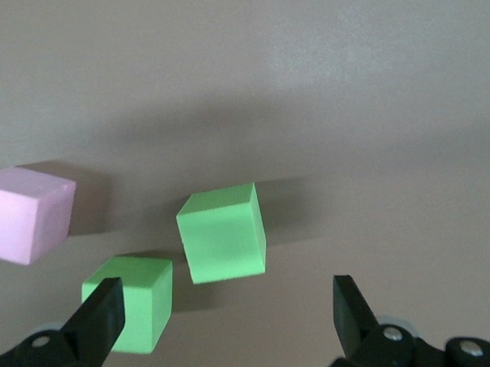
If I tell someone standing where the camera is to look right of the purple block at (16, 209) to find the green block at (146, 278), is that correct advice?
yes

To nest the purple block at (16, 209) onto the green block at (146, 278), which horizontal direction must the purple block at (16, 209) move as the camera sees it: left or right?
right

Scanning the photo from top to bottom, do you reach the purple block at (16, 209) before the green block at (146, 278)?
yes

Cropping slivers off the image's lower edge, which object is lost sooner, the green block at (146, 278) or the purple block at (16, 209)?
the green block

